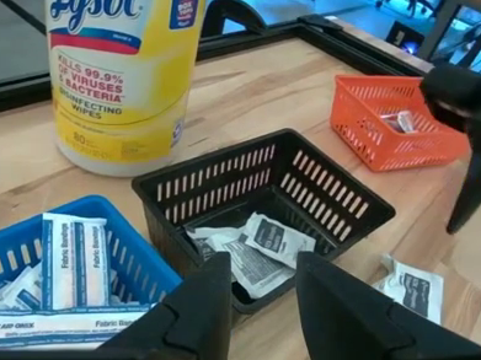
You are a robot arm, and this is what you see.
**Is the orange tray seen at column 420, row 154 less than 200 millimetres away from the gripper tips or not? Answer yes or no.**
no

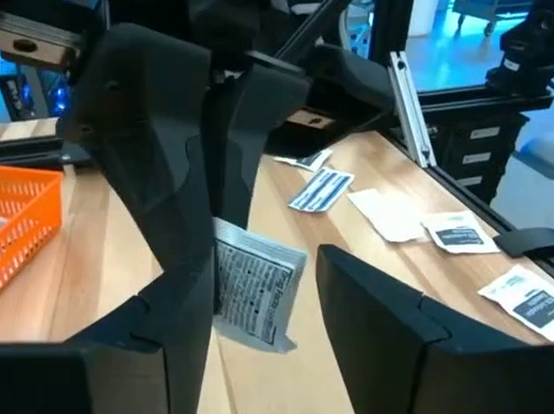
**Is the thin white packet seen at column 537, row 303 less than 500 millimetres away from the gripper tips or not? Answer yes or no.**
yes

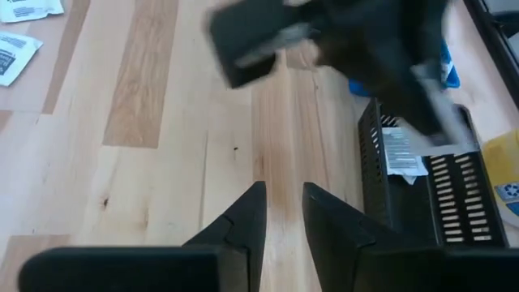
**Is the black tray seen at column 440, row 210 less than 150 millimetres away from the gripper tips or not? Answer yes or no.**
no

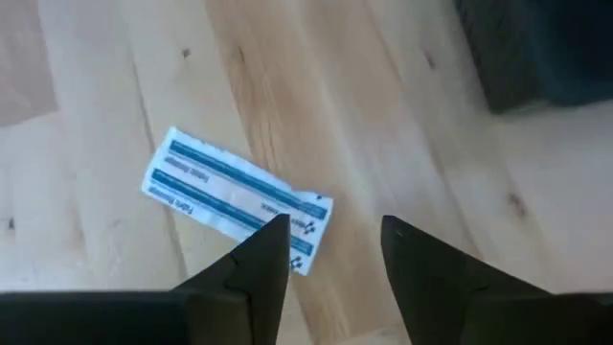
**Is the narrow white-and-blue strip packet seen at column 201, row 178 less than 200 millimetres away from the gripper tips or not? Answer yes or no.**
yes

